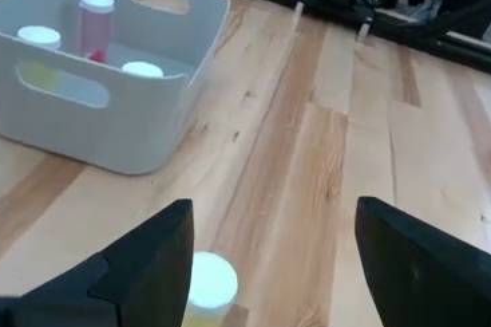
How much reach is still needed along the approach axis to get level with the basket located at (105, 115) in inches? Answer: around 6.4 inches
How much reach is still needed along the approach axis to get level with the pink bottle in inches? Answer: around 11.2 inches
How much reach is still needed along the approach axis to get level with the white cap located at (214, 284) in inches? Answer: around 2.1 inches
Side offset from my fingertips to the white cap located at (214, 284) in inches? Answer: left by 0.8 inches
Tell me the horizontal and vertical moves to align the end effector with the pink bottle. Answer in inches. Answer: left by 5.2 inches / up by 1.6 inches
Based on this wrist cam shot, is the basket left of where the TCP is now? Answer: yes
